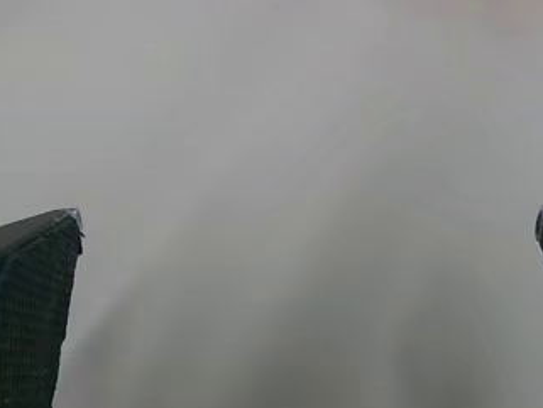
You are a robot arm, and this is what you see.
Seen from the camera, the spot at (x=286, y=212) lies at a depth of 0.20 meters.
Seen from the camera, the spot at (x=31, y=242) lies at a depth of 0.08 meters.
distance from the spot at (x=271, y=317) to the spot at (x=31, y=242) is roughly 0.10 meters
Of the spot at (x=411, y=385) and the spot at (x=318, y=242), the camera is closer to the spot at (x=411, y=385).
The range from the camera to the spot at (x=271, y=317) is 0.17 meters.
